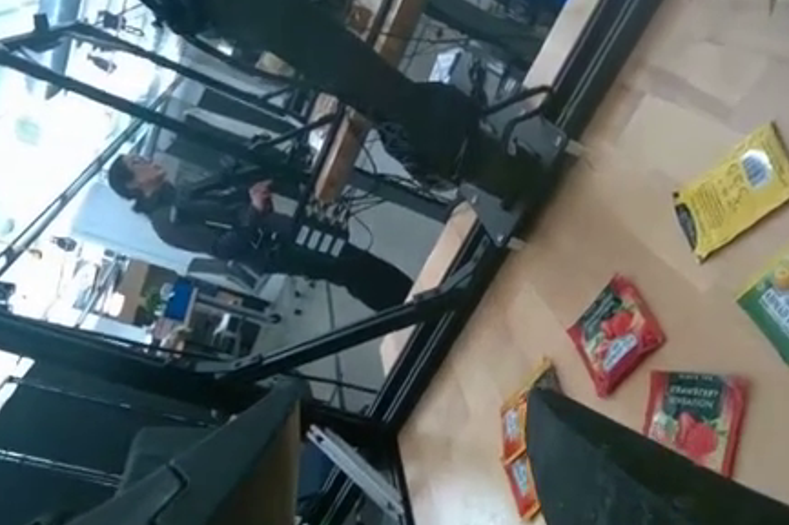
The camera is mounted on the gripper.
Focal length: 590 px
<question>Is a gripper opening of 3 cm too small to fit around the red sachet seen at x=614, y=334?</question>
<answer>yep</answer>
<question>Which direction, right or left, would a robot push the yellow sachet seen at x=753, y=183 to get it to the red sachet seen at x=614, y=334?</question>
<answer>left</answer>
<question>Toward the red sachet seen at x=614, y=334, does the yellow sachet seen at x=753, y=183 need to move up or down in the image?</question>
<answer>down</answer>
